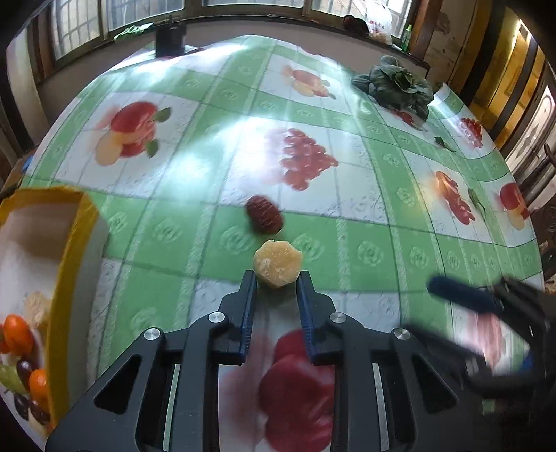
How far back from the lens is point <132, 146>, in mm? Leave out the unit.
169

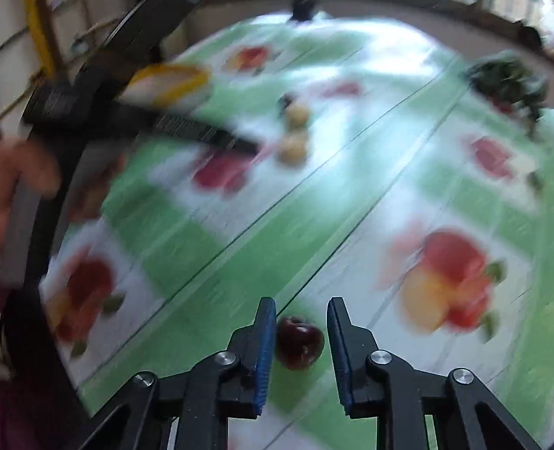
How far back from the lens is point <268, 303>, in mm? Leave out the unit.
113

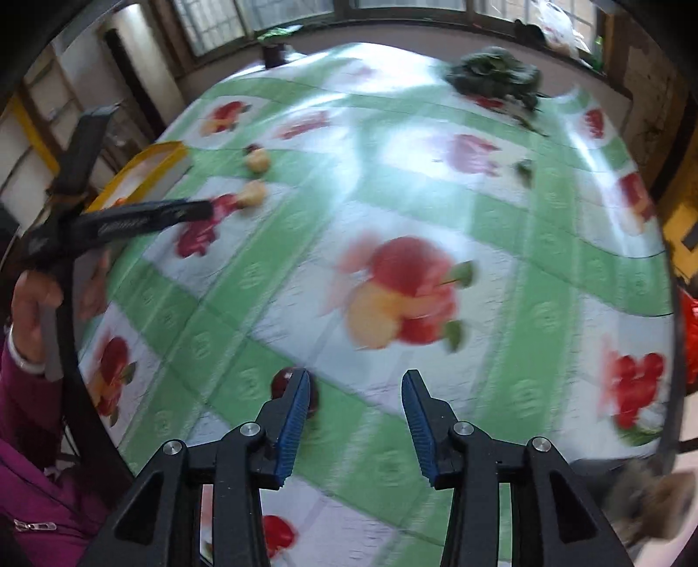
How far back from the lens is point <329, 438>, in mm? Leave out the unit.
137

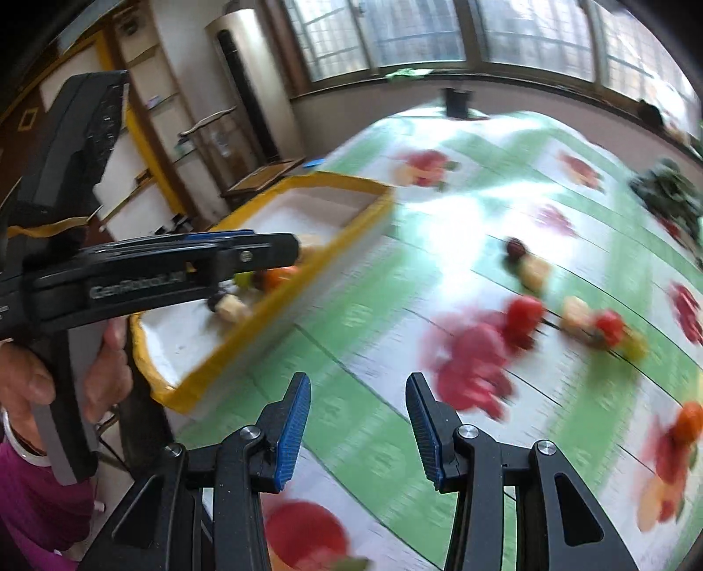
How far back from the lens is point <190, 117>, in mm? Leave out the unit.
1220

